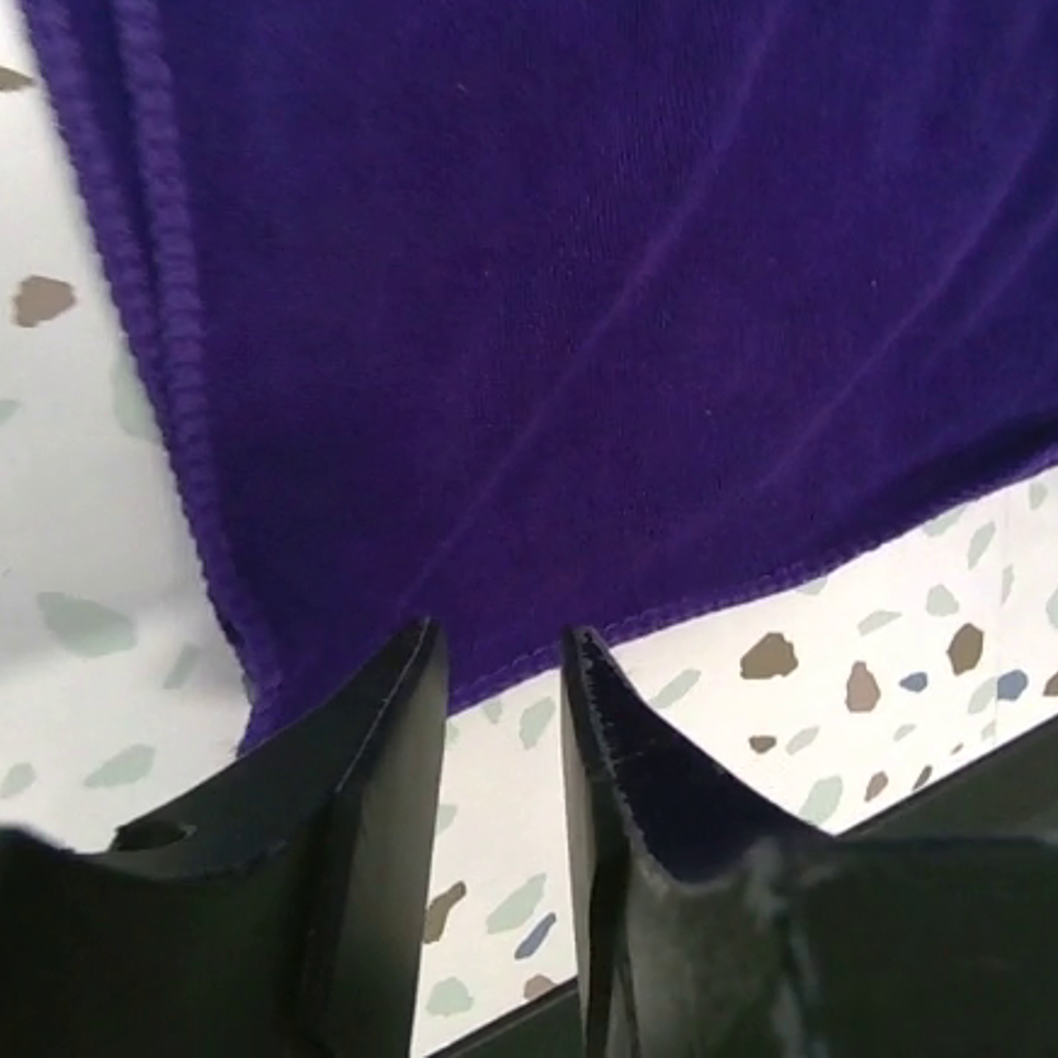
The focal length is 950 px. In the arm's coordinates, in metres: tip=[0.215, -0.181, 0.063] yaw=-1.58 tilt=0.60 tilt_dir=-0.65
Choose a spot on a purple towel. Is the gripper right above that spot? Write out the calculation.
Purple towel: at (593, 258)
Spot straight below the gripper: (412, 518)
Error right in the picture ≈ 0.039 m
Error up in the picture ≈ 0.050 m
Picture right, in the arm's axes = (cos(yaw), sin(yaw)) = (cos(-1.58), sin(-1.58)) = (-0.009, -1.000)
Picture up, in the arm's axes = (-sin(yaw), cos(yaw)) = (1.000, -0.009)
Move = error right × picture right + error up × picture up = 0.039 × (-0.009, -1.000) + 0.050 × (1.000, -0.009) = (0.050, -0.039) m
New position = tip + move = (0.215, -0.181) + (0.050, -0.039) = (0.265, -0.220) m
Distance to move = √(0.050² + (-0.039)²) = 0.063 m
Lined up (within 0.02 m)? 0.063 ≥ 0.02, so no
